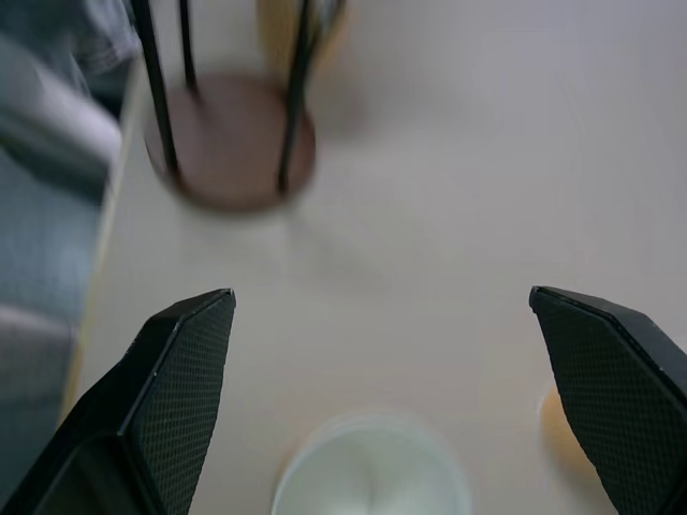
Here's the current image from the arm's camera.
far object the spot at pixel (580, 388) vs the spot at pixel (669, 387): The spot at pixel (580, 388).
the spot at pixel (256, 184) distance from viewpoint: 10.6 inches.
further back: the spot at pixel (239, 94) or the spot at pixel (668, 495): The spot at pixel (239, 94).
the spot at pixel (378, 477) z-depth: 9.2 inches.
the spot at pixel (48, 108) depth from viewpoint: 16.0 inches.
